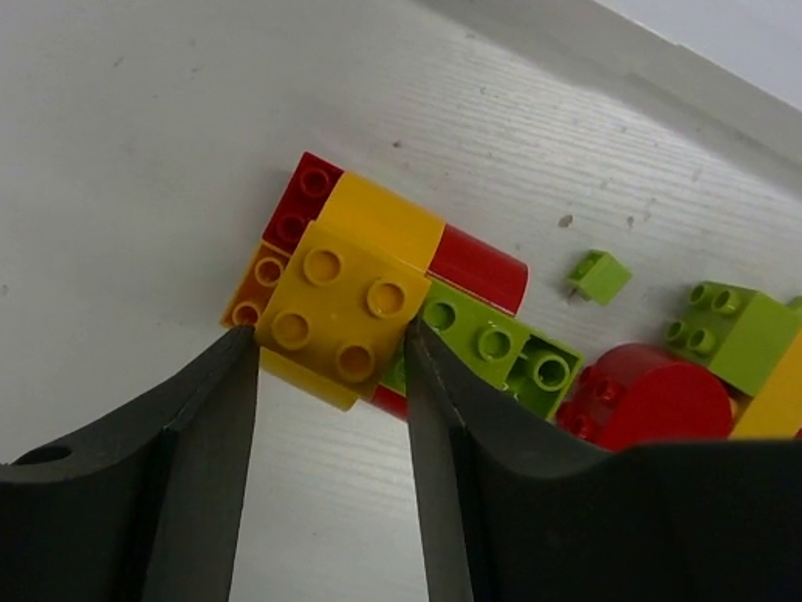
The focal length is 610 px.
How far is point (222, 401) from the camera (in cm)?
10.3
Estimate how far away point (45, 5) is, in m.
0.229
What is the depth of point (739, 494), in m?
0.032
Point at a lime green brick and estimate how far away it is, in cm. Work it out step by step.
Pixel: (733, 330)
Opposite edges: (709, 369), (754, 292)
Apparent size = sqrt((754 - 709)^2 + (369 - 292)^2) = 89 px
Actual size ≈ 3.0 cm
Depth = focal length * actual size / apparent size = 610 * 3.0 / 89 = 20.6 cm
